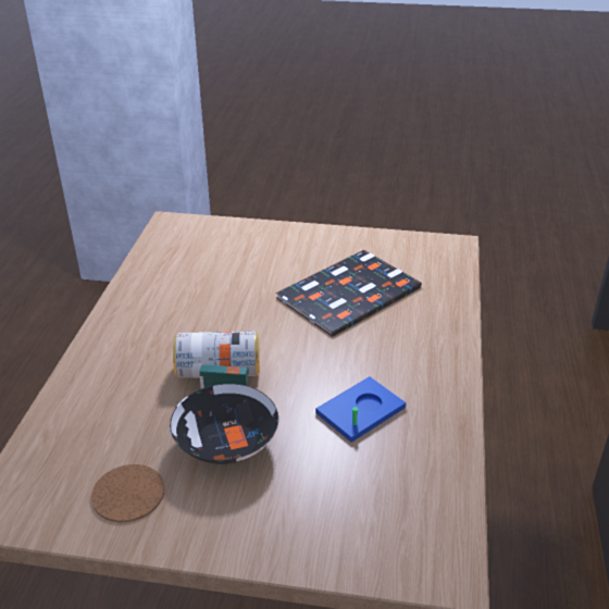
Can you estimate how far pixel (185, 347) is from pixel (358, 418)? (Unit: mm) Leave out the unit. 265
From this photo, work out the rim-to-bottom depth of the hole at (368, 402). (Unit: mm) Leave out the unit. 7
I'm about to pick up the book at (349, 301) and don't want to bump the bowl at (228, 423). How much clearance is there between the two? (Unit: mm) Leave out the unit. 205
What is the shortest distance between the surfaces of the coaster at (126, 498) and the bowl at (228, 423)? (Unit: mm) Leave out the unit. 44
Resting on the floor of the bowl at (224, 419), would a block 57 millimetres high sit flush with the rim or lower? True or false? false
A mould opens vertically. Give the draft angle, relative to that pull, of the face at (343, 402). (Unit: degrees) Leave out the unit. 90
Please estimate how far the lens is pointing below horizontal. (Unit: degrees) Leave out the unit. 36
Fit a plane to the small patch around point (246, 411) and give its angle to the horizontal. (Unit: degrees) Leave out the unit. 47
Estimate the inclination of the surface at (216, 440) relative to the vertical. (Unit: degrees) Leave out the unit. 90
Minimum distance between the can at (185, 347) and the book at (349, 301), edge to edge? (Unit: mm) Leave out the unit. 120
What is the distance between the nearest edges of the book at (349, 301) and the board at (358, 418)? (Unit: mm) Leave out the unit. 116
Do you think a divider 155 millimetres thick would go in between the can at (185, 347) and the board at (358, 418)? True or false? false
